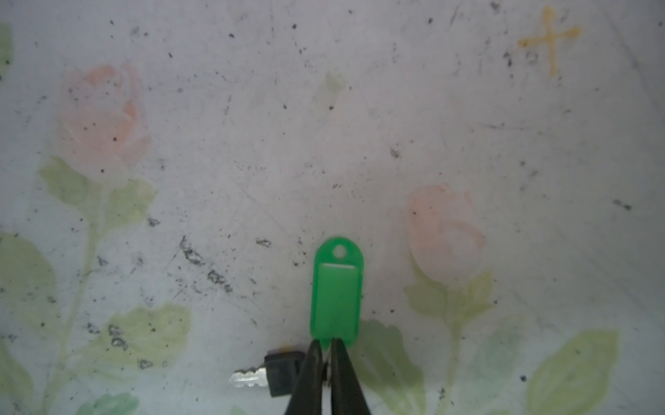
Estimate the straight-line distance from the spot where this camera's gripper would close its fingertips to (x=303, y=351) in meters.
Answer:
0.017

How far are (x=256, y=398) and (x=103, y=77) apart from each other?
152 millimetres

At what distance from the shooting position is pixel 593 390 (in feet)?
0.343

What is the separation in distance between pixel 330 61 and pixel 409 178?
5.9 cm

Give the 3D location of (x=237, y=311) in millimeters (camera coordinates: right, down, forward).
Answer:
(-40, 40, 106)

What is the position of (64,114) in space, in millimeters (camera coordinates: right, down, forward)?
(-117, -43, 104)

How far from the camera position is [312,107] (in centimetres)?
10.2

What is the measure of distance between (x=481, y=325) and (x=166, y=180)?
154mm

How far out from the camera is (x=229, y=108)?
103mm

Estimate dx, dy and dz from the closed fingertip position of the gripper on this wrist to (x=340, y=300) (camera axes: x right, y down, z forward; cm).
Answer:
(0.6, -1.6, 0.8)

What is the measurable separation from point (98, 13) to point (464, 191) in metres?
0.177

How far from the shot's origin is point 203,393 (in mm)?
108

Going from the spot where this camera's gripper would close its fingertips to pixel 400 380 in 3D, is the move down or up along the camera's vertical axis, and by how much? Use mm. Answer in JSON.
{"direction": "down", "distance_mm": 19}

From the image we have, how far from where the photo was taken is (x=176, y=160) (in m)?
0.104

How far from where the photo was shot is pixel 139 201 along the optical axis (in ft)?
0.345

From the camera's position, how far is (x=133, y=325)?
0.107 meters

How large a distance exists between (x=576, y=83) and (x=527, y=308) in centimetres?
9.3

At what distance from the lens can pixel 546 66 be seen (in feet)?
0.327

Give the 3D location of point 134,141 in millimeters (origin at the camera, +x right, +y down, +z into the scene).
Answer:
(-86, -32, 104)

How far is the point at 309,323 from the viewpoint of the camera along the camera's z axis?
0.106 m

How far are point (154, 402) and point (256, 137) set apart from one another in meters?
0.124

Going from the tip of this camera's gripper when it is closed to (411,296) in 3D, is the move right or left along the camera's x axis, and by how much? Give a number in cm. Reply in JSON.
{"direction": "right", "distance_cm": 3.8}
